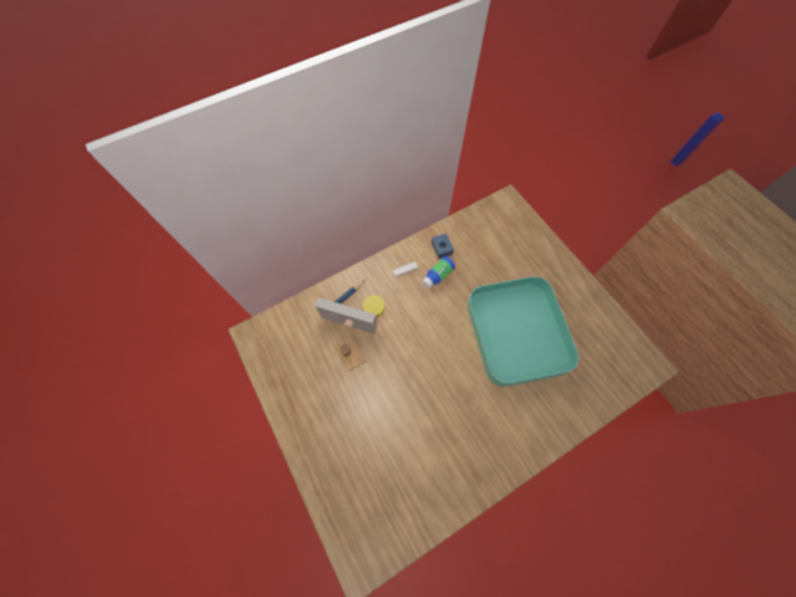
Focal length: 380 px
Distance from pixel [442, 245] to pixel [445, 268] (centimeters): 9.7
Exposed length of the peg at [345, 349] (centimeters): 2.4
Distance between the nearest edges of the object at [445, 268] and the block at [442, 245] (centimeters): 1.2
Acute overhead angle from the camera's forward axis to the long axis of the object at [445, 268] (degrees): 46
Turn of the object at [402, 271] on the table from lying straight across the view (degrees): 24
